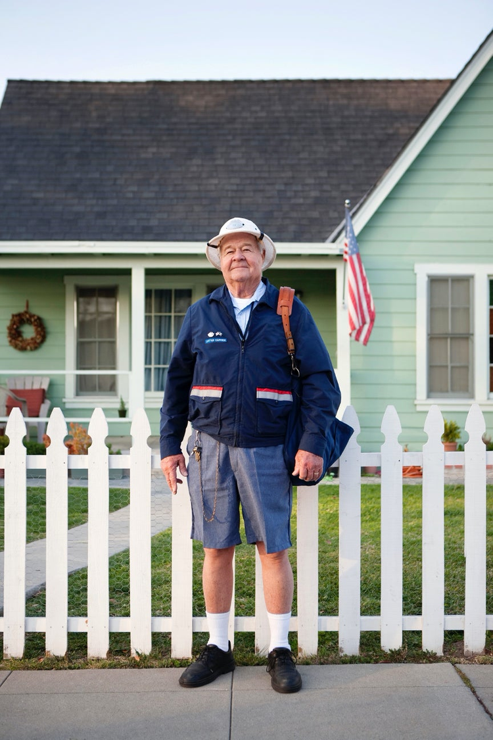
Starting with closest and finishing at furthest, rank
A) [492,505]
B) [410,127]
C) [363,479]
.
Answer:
[492,505], [363,479], [410,127]

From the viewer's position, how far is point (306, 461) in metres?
3.06

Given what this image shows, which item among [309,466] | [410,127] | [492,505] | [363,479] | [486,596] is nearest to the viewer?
[309,466]

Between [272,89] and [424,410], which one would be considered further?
[272,89]

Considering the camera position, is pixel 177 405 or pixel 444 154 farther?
pixel 444 154

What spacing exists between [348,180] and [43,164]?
5.00 meters

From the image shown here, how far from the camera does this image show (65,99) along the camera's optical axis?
43.1 feet

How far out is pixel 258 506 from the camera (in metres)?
3.11

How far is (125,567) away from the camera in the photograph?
4820 millimetres

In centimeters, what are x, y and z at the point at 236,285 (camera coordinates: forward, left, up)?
(328, 4, 38)

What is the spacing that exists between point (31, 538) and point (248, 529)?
10.6ft

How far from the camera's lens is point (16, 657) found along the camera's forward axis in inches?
136

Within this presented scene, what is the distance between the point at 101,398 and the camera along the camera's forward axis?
38.0 ft

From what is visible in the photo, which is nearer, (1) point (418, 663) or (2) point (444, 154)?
(1) point (418, 663)

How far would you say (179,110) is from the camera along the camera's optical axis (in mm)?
12875

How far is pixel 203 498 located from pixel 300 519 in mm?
506

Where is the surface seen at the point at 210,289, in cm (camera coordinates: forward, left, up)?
(1199, 60, 134)

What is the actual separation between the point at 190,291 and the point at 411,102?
5.57 m

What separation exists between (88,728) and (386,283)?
7730 mm

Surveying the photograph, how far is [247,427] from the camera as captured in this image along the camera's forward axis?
3080 mm

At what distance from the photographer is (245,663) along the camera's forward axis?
336 centimetres

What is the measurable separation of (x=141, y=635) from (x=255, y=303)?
1685 millimetres

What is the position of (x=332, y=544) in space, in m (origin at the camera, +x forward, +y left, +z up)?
(5.54, -0.67, -1.35)
